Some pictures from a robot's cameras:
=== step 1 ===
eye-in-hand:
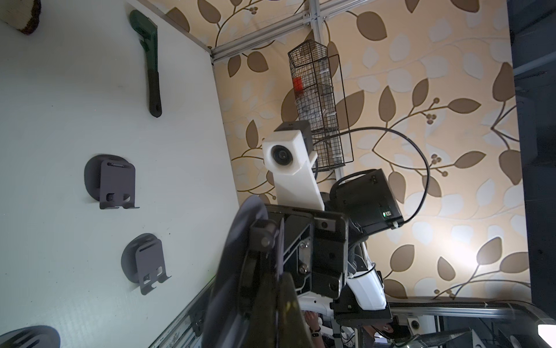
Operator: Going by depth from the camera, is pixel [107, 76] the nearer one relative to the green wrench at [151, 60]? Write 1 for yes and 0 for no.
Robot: 1
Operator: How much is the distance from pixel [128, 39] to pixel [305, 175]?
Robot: 52.0 cm
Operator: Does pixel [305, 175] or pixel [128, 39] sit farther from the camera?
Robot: Pixel [128, 39]
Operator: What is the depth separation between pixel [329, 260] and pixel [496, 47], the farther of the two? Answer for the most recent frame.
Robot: 38.5 cm
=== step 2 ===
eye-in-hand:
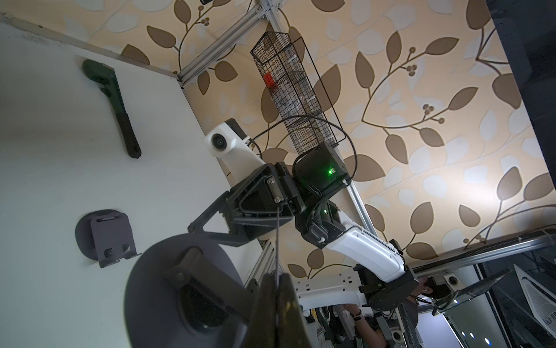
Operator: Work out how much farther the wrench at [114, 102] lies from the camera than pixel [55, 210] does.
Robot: 14.9 cm
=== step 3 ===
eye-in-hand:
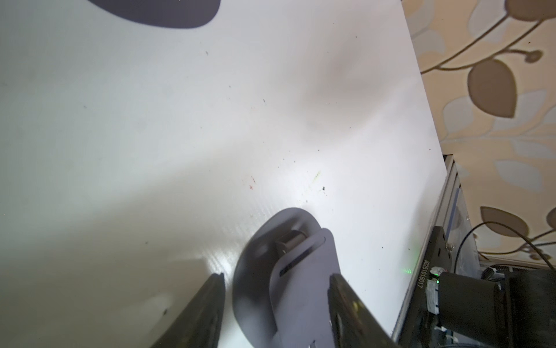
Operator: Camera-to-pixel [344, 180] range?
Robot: 17.9 cm
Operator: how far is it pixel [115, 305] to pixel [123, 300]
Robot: 0.3 cm
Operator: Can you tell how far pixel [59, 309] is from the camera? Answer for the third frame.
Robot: 6.9 cm
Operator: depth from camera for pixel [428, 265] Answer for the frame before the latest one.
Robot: 68.8 cm
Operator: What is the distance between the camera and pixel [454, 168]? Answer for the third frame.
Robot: 43.2 cm
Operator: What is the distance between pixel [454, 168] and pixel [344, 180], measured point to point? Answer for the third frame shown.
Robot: 41.8 cm
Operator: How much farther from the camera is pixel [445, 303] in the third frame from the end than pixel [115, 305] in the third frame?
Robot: 59.8 cm
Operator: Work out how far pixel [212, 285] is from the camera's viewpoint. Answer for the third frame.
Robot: 8.2 cm
